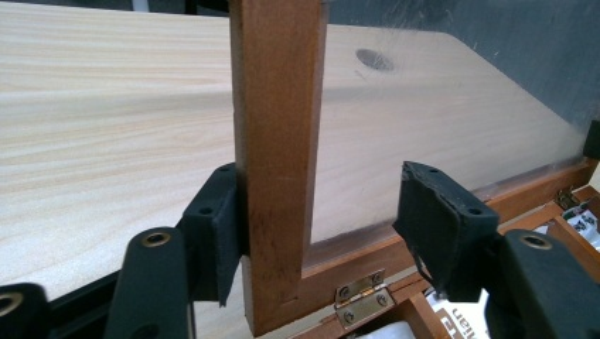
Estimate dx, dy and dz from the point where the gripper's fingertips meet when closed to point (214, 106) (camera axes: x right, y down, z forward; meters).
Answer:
(-0.075, -0.056, 0.123)

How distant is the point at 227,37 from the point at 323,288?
28.7 centimetres

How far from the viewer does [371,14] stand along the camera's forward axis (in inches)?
2.73

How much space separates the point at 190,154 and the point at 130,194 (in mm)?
44

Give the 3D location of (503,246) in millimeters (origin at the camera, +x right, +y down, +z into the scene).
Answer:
(45, 17, 67)

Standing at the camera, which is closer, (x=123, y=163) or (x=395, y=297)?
(x=395, y=297)

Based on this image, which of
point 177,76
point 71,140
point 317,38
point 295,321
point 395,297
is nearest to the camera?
point 317,38

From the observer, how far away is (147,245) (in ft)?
0.215

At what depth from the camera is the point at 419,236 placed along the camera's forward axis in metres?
0.089

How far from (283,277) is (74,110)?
0.629 ft

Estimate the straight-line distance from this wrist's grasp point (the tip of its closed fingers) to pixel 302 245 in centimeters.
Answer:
3.5

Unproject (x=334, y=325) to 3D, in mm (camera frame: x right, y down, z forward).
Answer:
(10, 47, 92)

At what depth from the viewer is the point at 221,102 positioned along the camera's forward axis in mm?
241

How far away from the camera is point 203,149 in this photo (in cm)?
20.6

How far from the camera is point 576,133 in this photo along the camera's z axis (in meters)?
0.184

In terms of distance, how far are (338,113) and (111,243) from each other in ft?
0.445

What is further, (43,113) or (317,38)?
(43,113)

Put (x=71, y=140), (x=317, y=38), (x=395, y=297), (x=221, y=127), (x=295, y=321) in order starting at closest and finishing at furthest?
(x=317, y=38)
(x=295, y=321)
(x=395, y=297)
(x=71, y=140)
(x=221, y=127)

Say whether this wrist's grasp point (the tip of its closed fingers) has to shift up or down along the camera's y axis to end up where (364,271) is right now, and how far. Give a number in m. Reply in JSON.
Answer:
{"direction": "down", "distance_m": 0.026}

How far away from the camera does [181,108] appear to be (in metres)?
0.225

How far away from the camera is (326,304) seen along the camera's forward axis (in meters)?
0.093

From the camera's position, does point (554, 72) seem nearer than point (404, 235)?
No

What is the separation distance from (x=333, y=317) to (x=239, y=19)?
0.083 meters

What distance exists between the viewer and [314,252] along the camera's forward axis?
0.092 m

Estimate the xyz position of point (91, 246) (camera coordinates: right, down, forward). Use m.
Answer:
(-0.100, 0.037, 0.146)

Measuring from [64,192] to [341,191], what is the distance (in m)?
0.153

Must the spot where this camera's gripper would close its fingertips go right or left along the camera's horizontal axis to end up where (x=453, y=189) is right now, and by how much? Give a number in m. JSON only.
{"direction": "right", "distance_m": 0.032}
